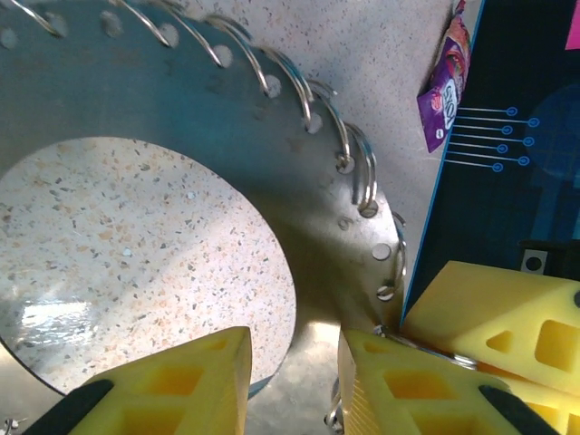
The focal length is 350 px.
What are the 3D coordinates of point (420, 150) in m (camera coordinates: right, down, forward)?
(0.193, -0.097, 0.518)

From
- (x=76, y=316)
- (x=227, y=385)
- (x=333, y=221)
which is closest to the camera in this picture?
(x=227, y=385)

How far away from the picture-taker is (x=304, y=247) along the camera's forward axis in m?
0.091

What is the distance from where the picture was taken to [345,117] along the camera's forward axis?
0.300 m

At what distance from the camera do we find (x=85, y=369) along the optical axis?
150 mm

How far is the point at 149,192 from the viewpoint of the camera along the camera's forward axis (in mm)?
158

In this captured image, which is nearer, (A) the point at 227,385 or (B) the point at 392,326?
(A) the point at 227,385

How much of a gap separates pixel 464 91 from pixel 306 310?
764mm

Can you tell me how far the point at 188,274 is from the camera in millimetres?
188

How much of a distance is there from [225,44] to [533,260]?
0.496ft

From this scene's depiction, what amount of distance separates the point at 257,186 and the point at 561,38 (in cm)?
81.0

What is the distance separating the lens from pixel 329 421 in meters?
0.103

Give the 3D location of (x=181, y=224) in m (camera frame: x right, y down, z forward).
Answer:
(-0.054, 0.004, 0.178)

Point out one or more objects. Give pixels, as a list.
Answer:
- keyring (136,81)

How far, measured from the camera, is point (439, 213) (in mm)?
704

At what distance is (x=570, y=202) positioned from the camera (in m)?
0.597

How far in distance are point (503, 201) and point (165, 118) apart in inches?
27.85

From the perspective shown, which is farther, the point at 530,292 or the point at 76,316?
the point at 76,316
